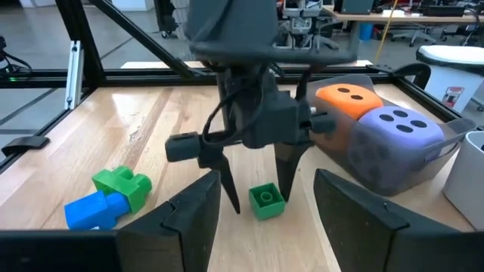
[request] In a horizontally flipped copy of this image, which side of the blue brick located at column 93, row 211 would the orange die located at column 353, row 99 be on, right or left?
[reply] left
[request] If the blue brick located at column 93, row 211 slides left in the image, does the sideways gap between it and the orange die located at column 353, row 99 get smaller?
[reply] no
